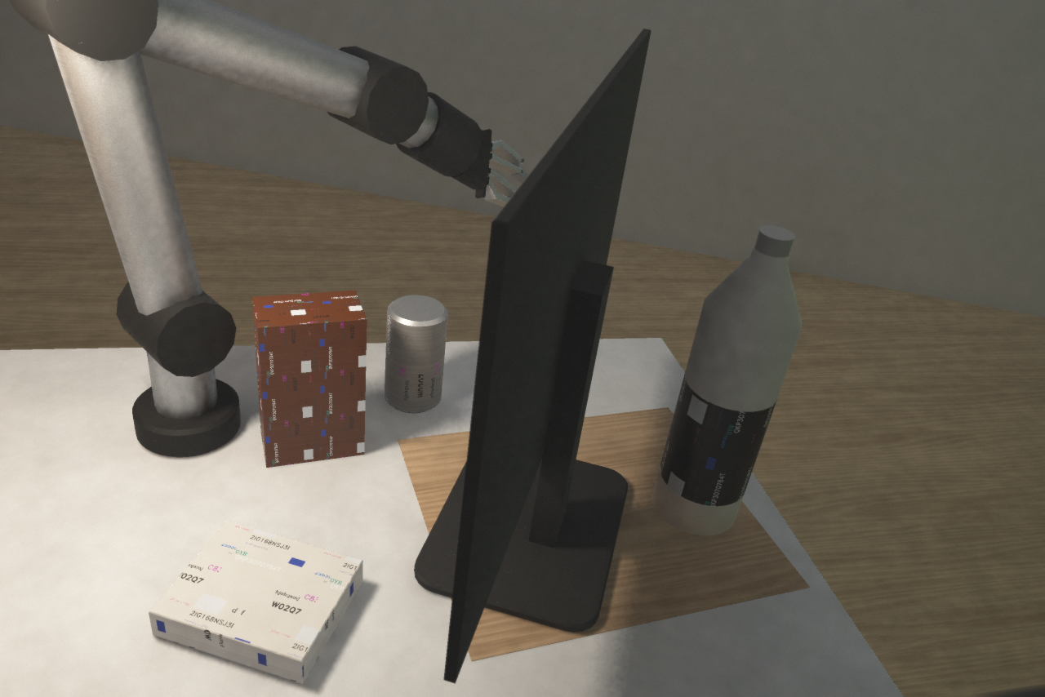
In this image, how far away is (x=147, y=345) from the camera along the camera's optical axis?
29.97 inches

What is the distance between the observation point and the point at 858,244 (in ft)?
10.653

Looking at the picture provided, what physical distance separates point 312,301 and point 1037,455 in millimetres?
2414

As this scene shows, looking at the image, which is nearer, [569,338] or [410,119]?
[569,338]

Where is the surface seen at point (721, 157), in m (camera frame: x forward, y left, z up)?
(3.171, -0.770, 0.741)

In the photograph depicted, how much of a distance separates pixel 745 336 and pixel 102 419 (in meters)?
0.659

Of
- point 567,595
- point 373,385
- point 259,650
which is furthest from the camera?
point 373,385

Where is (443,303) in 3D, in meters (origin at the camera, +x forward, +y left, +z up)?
(2.786, 0.268, 0.154)

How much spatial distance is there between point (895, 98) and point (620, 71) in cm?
273.5

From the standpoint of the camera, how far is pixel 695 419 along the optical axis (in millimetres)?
762

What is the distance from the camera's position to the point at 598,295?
626 millimetres

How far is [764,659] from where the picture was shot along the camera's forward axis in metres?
0.701

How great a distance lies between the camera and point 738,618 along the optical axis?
0.736 m

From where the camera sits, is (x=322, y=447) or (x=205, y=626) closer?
(x=205, y=626)

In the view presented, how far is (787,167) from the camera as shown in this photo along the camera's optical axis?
314.6 cm

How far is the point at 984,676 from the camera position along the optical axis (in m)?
1.717

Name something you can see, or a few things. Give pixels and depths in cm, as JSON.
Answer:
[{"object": "box", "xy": [310, 375], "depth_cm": 78.8}, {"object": "monitor", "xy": [540, 392], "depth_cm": 60.9}]

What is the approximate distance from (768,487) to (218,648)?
5.791ft
